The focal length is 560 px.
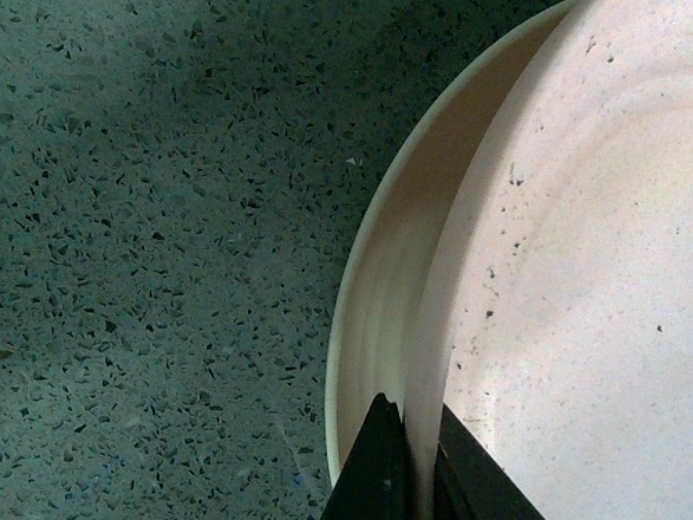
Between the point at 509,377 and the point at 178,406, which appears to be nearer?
the point at 509,377

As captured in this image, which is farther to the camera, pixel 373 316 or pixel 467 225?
pixel 373 316

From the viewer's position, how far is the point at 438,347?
80mm

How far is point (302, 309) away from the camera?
5.88 inches

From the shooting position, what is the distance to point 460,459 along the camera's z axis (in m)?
0.078

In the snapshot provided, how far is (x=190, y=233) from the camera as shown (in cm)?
14.0

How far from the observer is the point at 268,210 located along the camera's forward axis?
14.6 centimetres

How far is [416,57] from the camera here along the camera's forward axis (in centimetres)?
15.7

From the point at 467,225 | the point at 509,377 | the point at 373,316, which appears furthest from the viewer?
the point at 373,316

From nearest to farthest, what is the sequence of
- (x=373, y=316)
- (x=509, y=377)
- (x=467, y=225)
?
(x=467, y=225)
(x=509, y=377)
(x=373, y=316)

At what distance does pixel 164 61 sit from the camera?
0.452 feet

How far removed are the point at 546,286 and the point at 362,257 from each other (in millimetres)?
43

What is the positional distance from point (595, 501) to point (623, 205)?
72mm

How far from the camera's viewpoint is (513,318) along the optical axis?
11.9 cm

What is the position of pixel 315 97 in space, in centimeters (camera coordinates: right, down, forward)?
(-0.8, -4.3, 14.9)

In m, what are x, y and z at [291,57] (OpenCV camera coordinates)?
(-0.014, -0.052, 0.147)

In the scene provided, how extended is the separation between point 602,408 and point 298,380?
3.05 inches

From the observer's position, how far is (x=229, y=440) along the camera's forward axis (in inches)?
5.71

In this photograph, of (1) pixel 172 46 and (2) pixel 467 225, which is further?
(1) pixel 172 46

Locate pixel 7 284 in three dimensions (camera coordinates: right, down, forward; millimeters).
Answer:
(-79, 6, 129)

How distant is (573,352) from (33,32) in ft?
0.473

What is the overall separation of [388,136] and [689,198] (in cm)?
7.8
